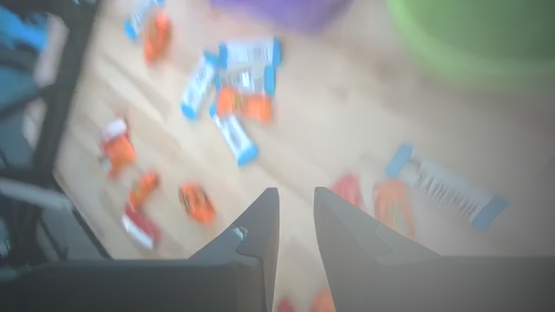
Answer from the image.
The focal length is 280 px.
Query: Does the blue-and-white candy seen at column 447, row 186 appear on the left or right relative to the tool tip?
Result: right
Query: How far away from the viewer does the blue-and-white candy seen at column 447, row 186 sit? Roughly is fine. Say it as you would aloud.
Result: twenty-five centimetres
